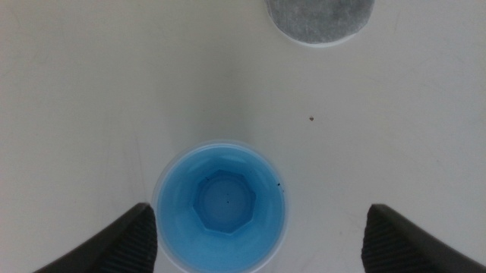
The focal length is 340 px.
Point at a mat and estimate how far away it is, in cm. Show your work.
Pixel: (320, 18)
Opposite edges: (274, 23), (366, 23)
Size in the image = 366 - 274 = 92 px
Physical size: about 7.3 cm
Distance from the camera = focal length * physical size / size in the image = 340 * 7.3 / 92 = 27.0 cm
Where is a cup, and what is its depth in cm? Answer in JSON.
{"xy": [221, 205], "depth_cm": 24.5}
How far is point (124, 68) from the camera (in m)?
0.259
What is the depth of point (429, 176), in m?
0.255
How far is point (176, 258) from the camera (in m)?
0.210
